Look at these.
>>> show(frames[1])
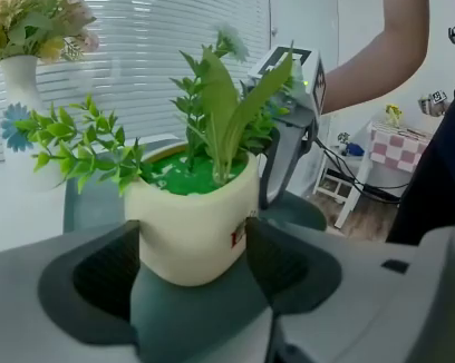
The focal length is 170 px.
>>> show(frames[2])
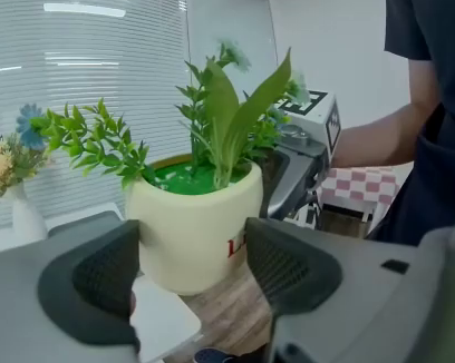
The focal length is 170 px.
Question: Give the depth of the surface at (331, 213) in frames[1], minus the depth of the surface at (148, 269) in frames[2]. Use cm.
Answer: 122.4

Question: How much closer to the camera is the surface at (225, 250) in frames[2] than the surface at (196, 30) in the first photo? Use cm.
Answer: 26.5

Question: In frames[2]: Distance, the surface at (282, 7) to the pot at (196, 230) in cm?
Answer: 209.5

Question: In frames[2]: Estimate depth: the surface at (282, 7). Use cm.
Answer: 111.0

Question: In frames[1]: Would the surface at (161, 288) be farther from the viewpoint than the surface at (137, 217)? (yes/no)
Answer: Yes

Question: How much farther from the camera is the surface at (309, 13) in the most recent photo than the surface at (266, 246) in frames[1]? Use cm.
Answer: 96.3

